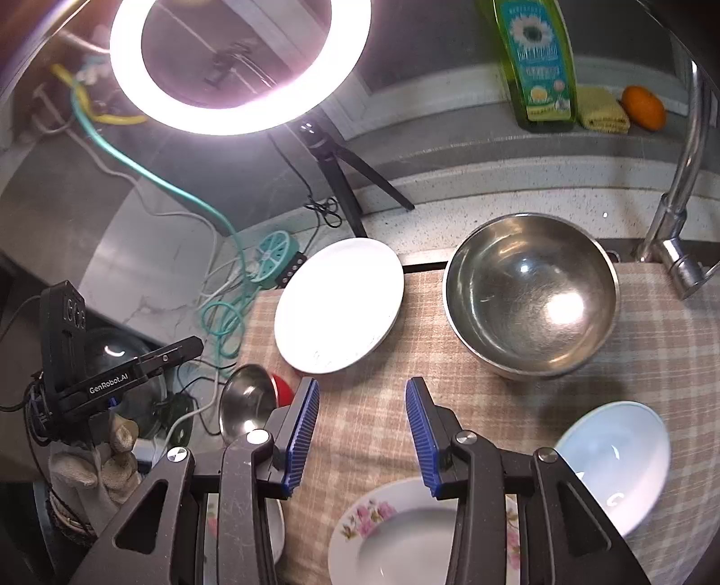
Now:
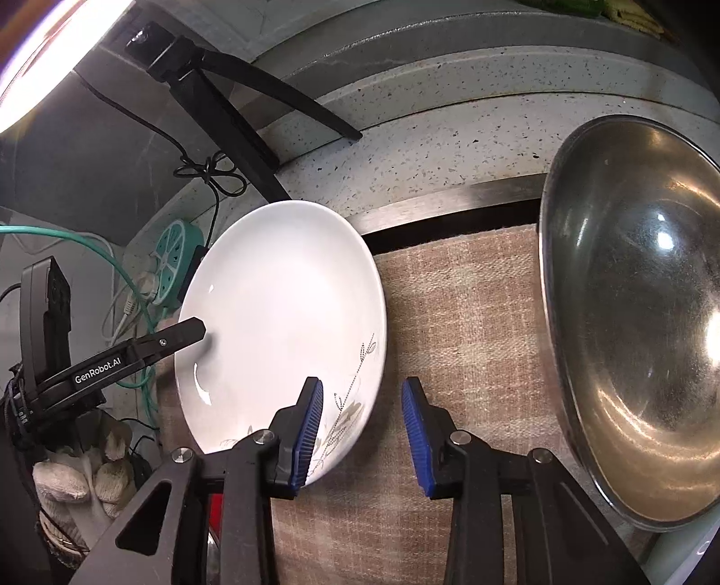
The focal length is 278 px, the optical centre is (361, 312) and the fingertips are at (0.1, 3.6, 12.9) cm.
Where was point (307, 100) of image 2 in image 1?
[385, 182]
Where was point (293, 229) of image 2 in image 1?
[363, 255]
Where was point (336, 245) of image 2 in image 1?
[386, 269]
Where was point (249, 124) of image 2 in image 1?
[349, 185]
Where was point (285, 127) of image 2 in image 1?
[370, 193]
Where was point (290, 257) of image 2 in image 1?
[356, 270]
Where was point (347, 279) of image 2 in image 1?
[387, 289]
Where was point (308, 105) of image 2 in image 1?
[386, 185]
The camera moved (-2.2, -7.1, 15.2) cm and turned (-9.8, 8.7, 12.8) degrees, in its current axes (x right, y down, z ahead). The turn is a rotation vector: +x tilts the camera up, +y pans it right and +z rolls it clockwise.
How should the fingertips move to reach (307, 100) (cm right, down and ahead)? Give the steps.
Same point in image 1: (385, 182)
Lens distortion: too large to triangulate
Depth ≈ 16.3 cm
Right of the camera ≈ -4.1 cm
Down from the camera ≈ -16.1 cm
From the fingertips = (right, down, depth) − fingertips = (-4.1, -16.1, 16.3) − (0.1, 3.6, 12.9) = (-4.2, -19.7, 3.4) cm
Between the fingers? no
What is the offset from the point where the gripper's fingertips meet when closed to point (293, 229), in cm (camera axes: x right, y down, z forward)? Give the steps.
Same point in image 1: (363, 255)
Lens distortion: too large to triangulate
Depth ≈ 15.7 cm
Right of the camera ≈ -4.1 cm
Down from the camera ≈ -5.0 cm
From the fingertips = (right, down, depth) − fingertips = (-4.1, -5.0, 15.7) − (0.1, 3.6, 12.9) = (-4.2, -8.6, 2.8) cm
Between the fingers? no
